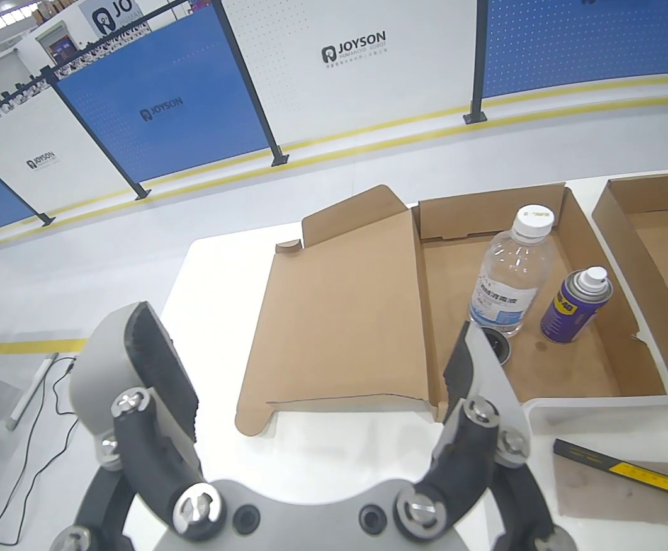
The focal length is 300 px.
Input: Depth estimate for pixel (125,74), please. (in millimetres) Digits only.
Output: 2134
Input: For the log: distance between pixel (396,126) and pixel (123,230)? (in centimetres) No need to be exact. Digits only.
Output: 241
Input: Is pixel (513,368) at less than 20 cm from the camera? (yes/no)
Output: No.
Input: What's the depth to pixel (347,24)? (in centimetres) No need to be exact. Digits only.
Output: 192
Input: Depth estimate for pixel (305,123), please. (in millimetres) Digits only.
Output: 2412
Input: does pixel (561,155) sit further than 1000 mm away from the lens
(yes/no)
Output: Yes.
